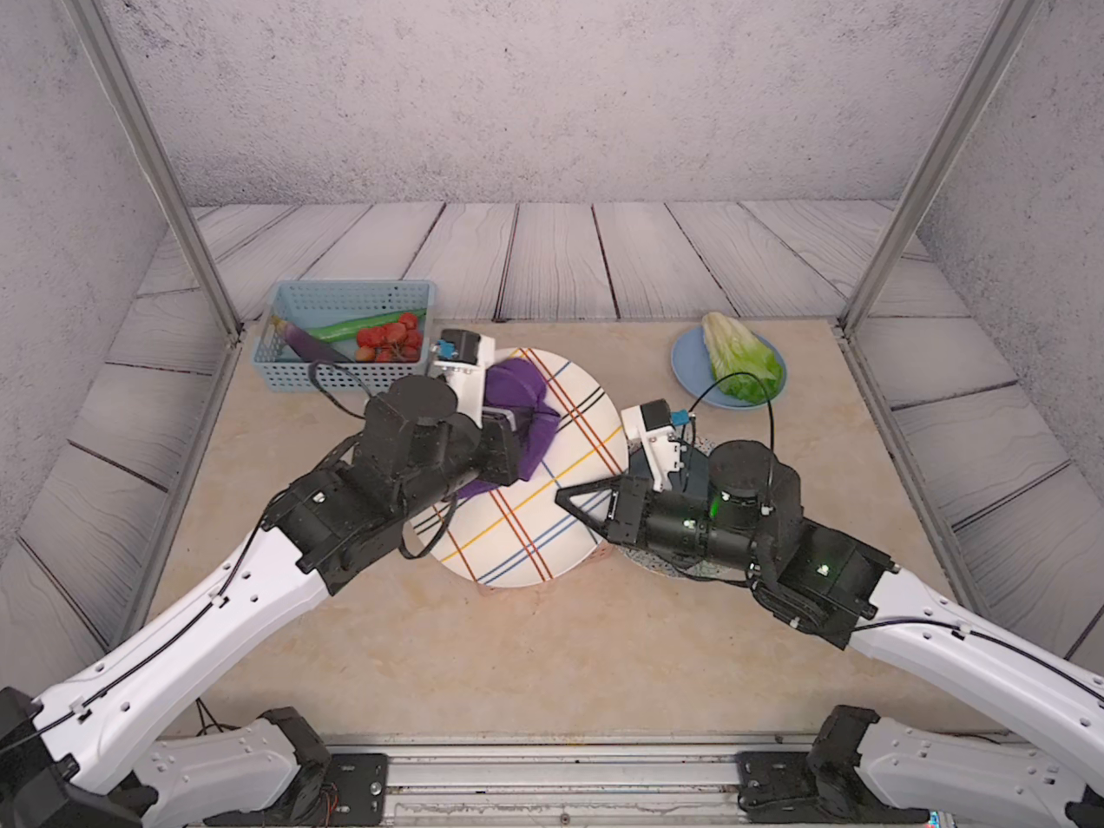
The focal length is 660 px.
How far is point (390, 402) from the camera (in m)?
0.500
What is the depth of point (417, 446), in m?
0.504
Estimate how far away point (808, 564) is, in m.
0.533
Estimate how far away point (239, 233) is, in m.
1.128
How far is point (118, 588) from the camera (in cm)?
92.3
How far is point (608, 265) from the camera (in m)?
1.177
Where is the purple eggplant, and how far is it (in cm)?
(310, 349), 117.2 cm
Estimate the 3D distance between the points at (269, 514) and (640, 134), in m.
0.780
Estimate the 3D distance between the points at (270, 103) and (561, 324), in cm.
61.7
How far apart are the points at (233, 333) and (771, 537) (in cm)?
106.3
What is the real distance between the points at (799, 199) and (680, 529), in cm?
72.2
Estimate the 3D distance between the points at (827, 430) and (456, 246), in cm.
69.7
